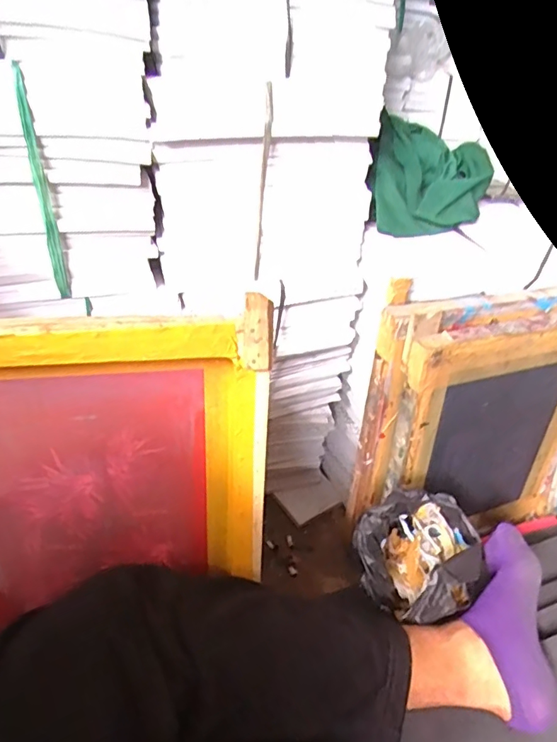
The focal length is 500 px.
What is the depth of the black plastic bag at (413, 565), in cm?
67.3
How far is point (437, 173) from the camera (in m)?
0.68
